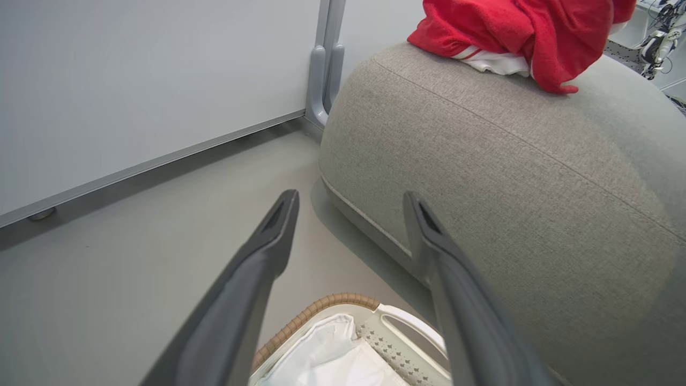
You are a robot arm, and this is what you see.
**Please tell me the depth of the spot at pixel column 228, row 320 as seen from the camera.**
From the lens, the spot at pixel column 228, row 320 is about 5.9 cm away.

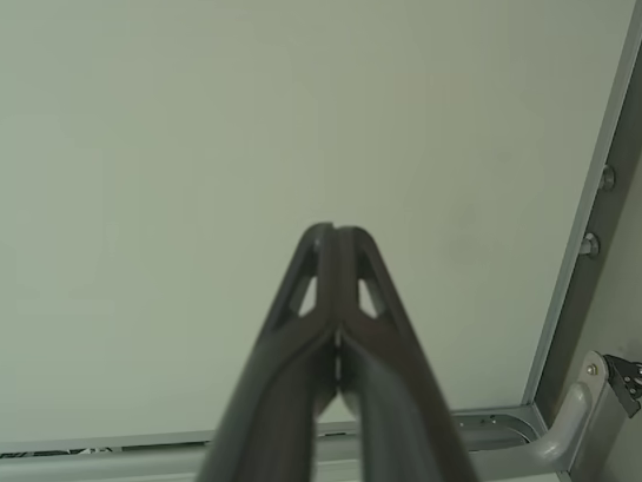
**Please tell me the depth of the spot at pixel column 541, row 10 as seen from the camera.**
From the lens, the spot at pixel column 541, row 10 is about 60.8 cm away.

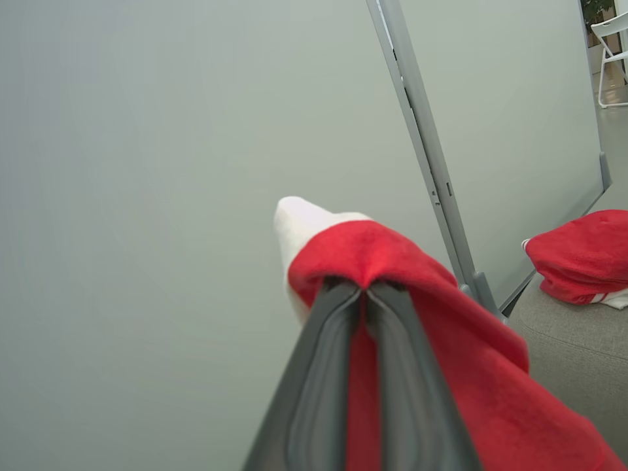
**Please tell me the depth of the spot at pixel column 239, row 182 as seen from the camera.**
From the lens, the spot at pixel column 239, row 182 is about 50.5 cm away.

